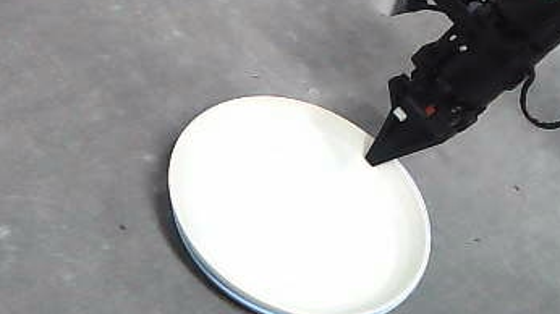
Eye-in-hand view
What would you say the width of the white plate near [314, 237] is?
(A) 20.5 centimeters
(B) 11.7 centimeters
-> A
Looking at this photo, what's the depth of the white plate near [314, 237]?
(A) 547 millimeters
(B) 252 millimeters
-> A
